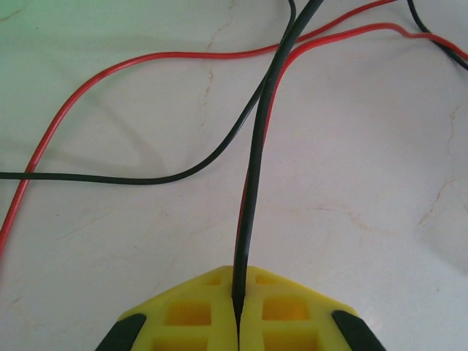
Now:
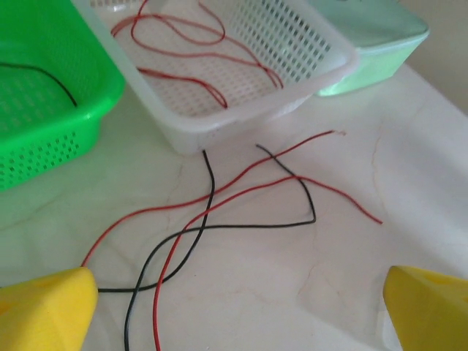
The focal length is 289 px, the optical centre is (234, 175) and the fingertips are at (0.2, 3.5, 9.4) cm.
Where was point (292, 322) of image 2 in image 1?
[407, 266]
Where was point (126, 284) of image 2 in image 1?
[129, 172]
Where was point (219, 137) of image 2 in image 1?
out of view
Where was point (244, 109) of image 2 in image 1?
out of view
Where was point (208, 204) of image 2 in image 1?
[281, 46]
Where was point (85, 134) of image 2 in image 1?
out of view
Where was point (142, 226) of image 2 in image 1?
[162, 79]
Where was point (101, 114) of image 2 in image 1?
out of view
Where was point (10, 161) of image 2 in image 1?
out of view
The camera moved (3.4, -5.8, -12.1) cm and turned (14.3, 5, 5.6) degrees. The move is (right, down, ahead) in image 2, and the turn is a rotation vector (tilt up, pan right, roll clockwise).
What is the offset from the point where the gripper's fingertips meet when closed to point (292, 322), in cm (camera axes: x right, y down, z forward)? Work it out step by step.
Match in image 1: (407, 266)
Lens distortion: small
Without the rotation = (407, 266) rotated by (-14.3, -5, -5.6) degrees = (403, 328)
Disparity in x = 403 - 292 = 111 px
Pixels from centre = 403 - 234 = 169 px
Depth = (focal length * move right - pixels from centre * move ahead) / disparity = (289 * 3.4 - 169 * (-12.1)) / 111 = (982.6 - (-2044.9)) / 111 = 3027.5 / 111 = 27.3 cm
Right of the camera: about 5.6 cm
Down from the camera: about 14.2 cm
Offset = (right, down, depth) - fingertips = (5.6, 14.2, 27.3) - (0.2, 3.5, 9.4) = (5.4, 10.7, 17.9) cm
Between the fingers? no
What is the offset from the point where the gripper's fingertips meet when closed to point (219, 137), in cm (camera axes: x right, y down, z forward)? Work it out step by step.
Match in image 1: out of view, so can't triangulate
Estimated depth: about 32.6 cm
Right of the camera = (x - centre x) * depth / focal length = (219 - 234) * 32.6 / 289 = -1.7 cm
Down from the camera = (y - centre y) * depth / focal length = (137 - 175) * 32.6 / 289 = -4.3 cm
Offset = (right, down, depth) - fingertips = (-1.7, -4.3, 32.6) - (0.2, 3.5, 9.4) = (-1.9, -7.8, 23.2) cm
Between the fingers? no
